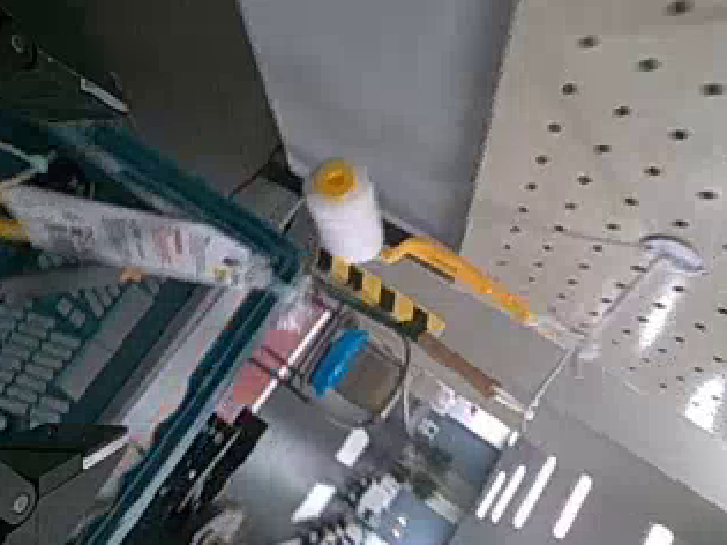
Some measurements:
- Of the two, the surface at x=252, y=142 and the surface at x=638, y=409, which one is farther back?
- the surface at x=638, y=409
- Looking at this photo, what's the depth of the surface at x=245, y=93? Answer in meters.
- 0.52 m
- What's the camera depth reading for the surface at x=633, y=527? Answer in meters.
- 3.09 m
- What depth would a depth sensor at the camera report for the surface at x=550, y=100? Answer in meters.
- 0.28 m
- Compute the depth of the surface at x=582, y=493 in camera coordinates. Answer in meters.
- 3.38 m
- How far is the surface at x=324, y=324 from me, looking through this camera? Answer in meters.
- 2.98 m
